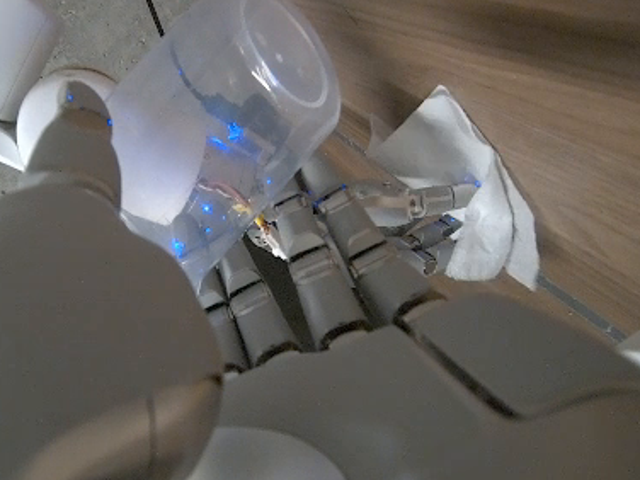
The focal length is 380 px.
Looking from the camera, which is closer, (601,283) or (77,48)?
(601,283)

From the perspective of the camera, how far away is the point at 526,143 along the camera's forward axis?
0.870 ft

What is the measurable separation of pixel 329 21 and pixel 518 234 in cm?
22.6

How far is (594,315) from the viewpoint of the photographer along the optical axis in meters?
0.329

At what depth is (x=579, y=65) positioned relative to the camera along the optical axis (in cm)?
20.4

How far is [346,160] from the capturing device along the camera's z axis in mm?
615

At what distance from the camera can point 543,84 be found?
0.225 meters

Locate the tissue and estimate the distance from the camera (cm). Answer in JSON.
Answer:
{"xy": [487, 232], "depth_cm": 32.7}

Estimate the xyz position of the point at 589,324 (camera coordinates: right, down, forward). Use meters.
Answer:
(0.196, 0.061, 0.345)

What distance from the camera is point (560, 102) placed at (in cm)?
22.5

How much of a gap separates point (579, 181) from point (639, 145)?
4.4 cm

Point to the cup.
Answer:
(237, 87)

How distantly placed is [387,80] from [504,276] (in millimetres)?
202

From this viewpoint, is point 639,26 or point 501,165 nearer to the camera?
point 639,26

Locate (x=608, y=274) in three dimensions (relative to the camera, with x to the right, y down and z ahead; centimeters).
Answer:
(17.1, 2.2, 28.6)

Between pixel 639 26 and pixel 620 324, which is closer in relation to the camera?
pixel 639 26

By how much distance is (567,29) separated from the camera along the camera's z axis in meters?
0.196

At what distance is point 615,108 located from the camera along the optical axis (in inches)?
8.06

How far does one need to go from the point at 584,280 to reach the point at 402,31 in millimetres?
199
